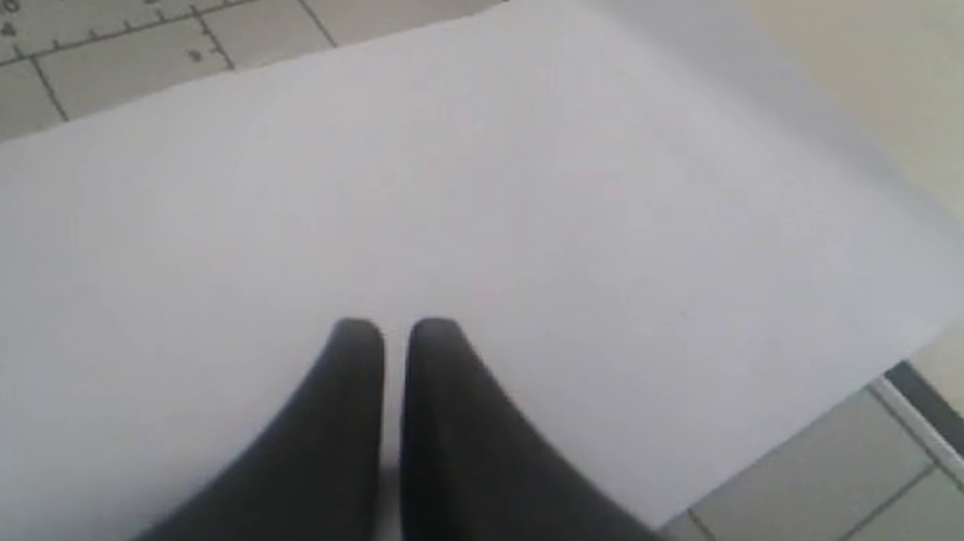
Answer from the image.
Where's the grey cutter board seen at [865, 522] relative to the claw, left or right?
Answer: My answer: right.
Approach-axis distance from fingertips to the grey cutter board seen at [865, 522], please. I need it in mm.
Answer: About 13 mm along the axis.
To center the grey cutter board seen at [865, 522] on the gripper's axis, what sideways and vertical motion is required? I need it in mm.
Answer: Shift 66 mm right and 26 mm down.
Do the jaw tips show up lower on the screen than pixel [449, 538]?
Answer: No.
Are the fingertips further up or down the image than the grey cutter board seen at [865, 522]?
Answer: The fingertips are further up in the image.
